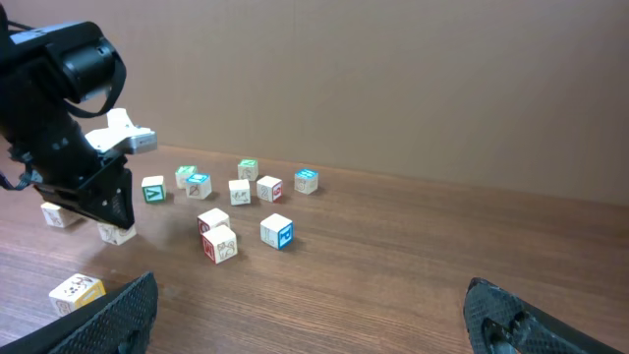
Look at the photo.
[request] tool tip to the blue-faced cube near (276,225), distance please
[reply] 30.8 centimetres
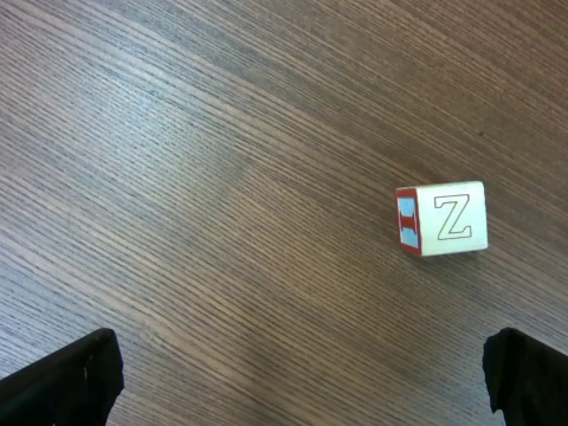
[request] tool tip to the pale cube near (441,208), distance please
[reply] 9.6 centimetres
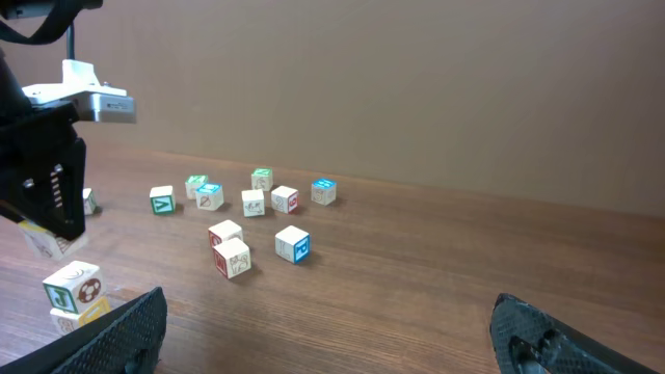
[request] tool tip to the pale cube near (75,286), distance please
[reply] 28.3 centimetres
